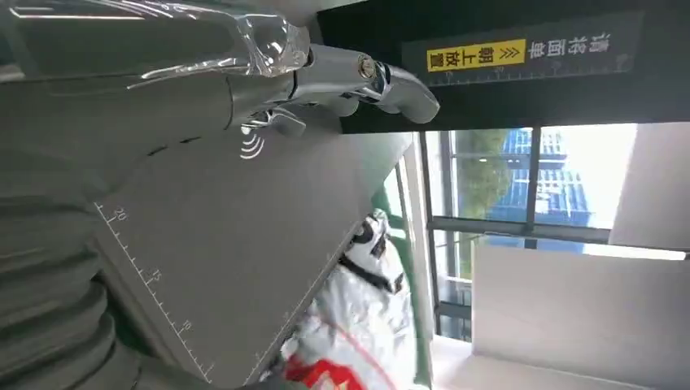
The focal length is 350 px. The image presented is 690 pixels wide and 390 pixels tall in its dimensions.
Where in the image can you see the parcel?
[359, 318]

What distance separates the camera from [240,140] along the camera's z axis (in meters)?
0.297
